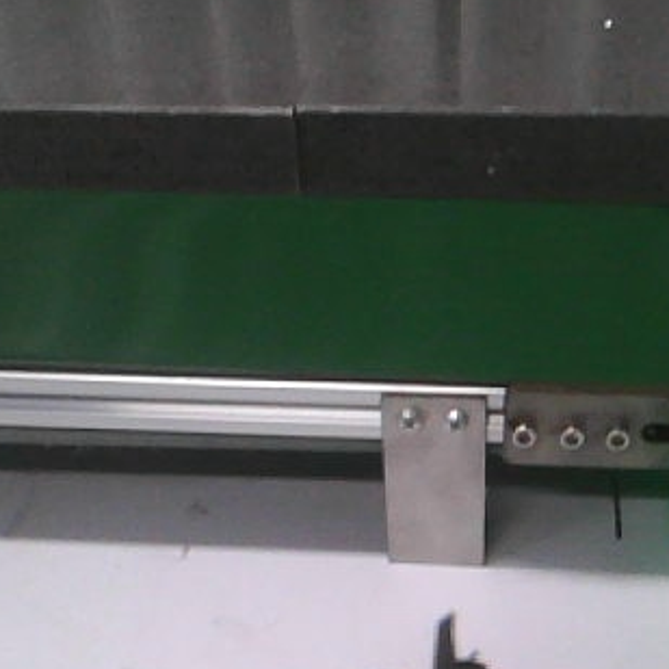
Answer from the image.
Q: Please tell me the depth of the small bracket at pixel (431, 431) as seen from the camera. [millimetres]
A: 338 millimetres
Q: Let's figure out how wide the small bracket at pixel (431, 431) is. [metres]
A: 0.032 metres
